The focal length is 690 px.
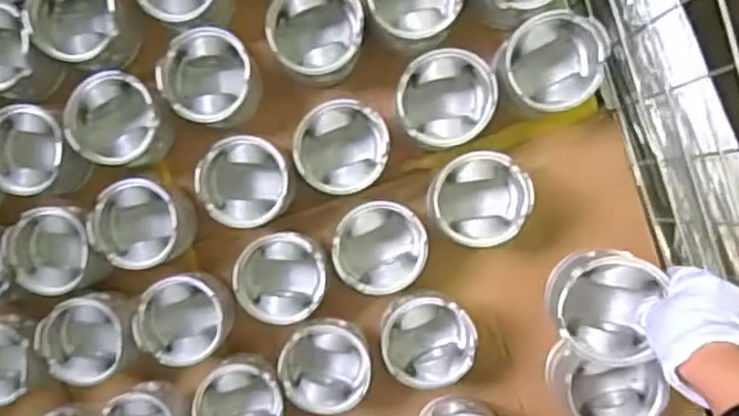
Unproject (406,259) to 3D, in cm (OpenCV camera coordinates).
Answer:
(3.5, 5.3, 70.7)

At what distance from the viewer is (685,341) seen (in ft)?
1.627

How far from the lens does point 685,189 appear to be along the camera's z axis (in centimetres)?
68.5

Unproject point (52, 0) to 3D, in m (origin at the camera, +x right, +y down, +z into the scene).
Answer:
(-0.328, -0.214, 0.705)

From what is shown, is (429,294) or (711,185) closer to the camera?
(711,185)

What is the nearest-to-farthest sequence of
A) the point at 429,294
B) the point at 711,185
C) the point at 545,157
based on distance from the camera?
the point at 711,185 < the point at 429,294 < the point at 545,157

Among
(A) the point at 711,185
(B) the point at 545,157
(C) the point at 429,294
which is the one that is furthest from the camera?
(B) the point at 545,157

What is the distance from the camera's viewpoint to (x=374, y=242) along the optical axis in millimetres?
738

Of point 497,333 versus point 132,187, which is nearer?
point 132,187

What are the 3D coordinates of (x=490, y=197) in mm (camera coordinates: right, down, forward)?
(120, -8, 730)

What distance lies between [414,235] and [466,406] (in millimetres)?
185

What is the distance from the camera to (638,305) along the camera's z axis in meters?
0.617

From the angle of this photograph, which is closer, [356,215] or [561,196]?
[356,215]

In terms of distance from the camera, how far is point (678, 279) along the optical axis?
1.846 ft

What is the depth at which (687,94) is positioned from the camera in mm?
628

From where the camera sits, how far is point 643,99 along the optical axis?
0.706 meters

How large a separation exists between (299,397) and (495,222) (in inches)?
10.26

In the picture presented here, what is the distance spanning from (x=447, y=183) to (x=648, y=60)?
0.668 feet

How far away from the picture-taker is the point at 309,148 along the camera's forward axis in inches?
28.36

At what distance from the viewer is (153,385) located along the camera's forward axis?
0.707 metres

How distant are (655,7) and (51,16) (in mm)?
572

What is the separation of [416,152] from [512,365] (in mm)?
254

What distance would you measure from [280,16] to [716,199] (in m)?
0.429
